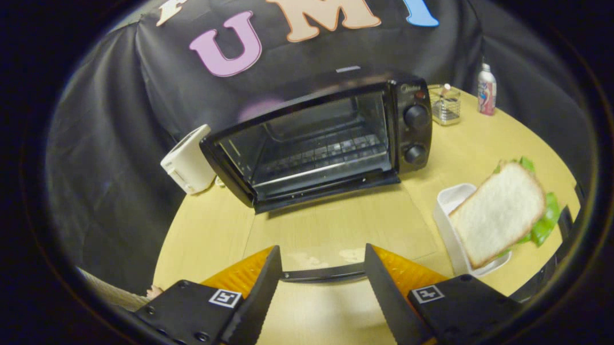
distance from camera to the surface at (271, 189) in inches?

~13.3 in

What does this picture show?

A two-fingered gripper faces a black toaster oven on a light wooden table, with a sandwich, a white appliance and a few small items around it and a dark cloth with colourful letters behind.

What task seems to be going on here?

Probably putting a sandwich in the toaster oven

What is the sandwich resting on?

The sandwich is resting on a white tray.

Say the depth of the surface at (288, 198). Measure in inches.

~12.9 in

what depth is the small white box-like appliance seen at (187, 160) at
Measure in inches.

~18.4 in

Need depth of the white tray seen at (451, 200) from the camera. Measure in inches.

~8.4 in

